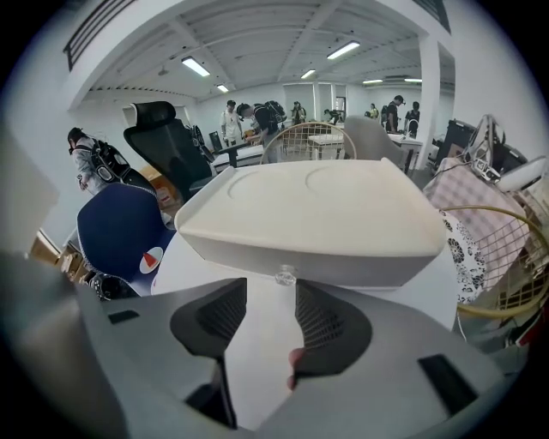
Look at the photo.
### Which has the lower depth value, the point at (262,229) or the point at (325,147)? Tell me briefly.
The point at (262,229) sits closer.

### Where along the depth axis is the point at (288,218), counting from the camera? Tell me briefly.
Depth: 10.1cm.

### Quick check: how far is the point at (325,147) from the point at (264,181)? Tell me briefly.
~154.9cm

### how far away is the point at (264,181) from the camera in this shot
Tell me briefly.
15.5cm.

### For the point at (371,121) and the point at (389,239), whose distance to the camera is larger? Tell me briefly.
The farther one is the point at (371,121).

